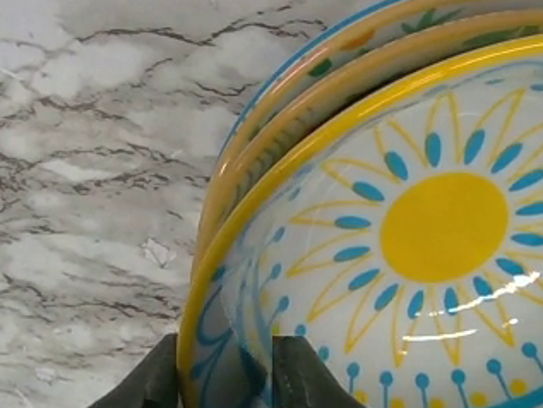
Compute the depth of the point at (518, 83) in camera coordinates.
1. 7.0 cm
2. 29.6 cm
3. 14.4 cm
3

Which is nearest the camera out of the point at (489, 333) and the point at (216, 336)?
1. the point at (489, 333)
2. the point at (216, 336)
2

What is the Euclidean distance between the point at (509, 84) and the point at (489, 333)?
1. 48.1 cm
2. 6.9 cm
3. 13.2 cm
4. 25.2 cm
2

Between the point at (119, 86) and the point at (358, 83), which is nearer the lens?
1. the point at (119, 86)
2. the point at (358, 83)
2

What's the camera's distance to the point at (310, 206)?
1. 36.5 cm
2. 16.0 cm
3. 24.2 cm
2

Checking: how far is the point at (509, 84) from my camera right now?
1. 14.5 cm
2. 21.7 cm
1

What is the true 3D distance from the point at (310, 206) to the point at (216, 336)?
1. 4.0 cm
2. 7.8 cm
1

